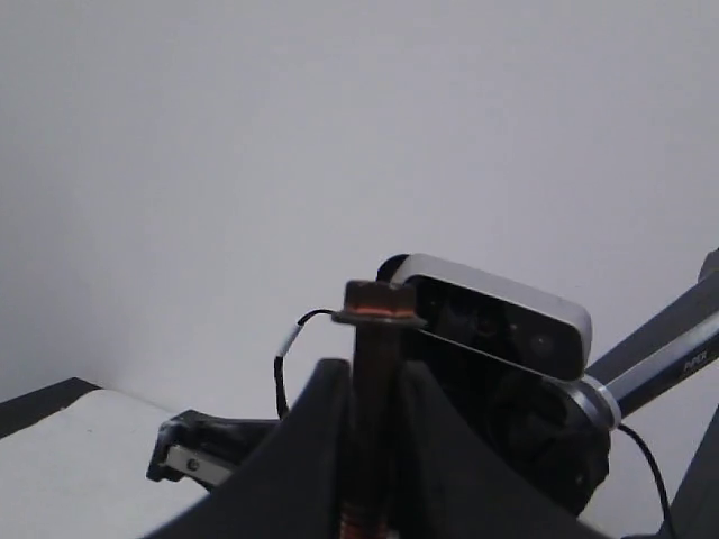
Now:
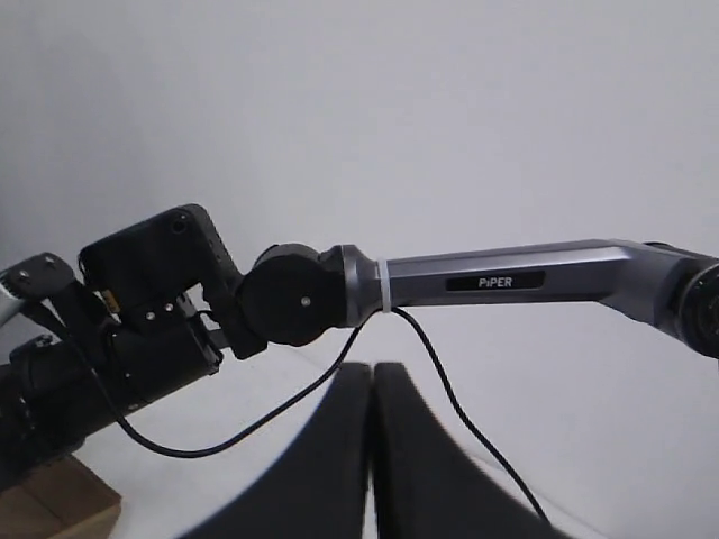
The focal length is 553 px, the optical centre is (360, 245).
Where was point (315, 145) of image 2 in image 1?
[122, 145]
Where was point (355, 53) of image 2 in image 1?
[159, 38]
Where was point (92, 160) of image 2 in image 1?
out of view
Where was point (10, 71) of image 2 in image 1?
out of view
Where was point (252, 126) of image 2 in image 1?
[40, 125]
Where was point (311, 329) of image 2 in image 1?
moved
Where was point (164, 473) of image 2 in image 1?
out of view
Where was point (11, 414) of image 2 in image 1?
on the gripper
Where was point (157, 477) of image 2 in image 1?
out of view
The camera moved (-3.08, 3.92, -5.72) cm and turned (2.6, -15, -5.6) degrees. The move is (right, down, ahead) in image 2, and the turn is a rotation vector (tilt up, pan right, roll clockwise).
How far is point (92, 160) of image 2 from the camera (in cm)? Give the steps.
In image 1: out of view, so can't triangulate
Depth: about 108.6 cm
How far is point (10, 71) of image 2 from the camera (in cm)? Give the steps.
In image 1: out of view, so can't triangulate
Depth: about 117.7 cm
